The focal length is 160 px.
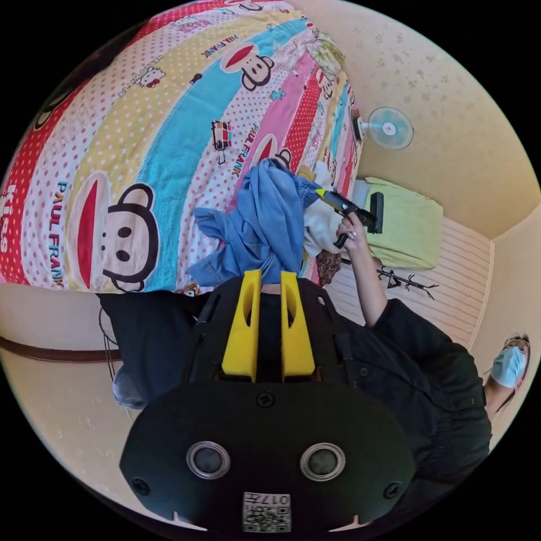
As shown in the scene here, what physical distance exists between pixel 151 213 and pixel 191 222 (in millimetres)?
98

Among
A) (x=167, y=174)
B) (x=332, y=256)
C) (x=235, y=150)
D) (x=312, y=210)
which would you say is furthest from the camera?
(x=332, y=256)

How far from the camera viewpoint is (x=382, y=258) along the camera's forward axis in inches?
72.58

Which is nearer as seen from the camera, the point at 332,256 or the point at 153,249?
the point at 153,249

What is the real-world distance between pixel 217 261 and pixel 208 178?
0.205 m

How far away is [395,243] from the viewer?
1654mm

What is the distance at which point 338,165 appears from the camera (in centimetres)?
82.0

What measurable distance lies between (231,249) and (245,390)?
361 millimetres

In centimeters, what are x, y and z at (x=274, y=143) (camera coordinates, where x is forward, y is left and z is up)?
(41.4, -0.4, 44.1)

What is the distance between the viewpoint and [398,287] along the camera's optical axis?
1.853m

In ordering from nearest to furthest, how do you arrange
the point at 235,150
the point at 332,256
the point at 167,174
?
the point at 167,174
the point at 235,150
the point at 332,256

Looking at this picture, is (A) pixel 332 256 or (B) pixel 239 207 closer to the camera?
(B) pixel 239 207

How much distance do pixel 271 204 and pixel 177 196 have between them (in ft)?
0.736

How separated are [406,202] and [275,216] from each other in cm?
219.6

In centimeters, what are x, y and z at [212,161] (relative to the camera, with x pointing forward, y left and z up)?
(30.7, 14.7, 27.9)

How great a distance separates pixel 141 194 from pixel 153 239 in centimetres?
9.3

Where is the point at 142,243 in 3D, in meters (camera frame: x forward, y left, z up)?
(0.240, 0.252, 0.064)

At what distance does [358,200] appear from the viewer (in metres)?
1.848

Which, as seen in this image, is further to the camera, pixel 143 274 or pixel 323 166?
pixel 323 166

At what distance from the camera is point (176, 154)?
0.760ft

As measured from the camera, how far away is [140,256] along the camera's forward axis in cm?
24.0

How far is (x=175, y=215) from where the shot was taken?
0.936 ft

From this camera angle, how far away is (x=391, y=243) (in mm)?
1688
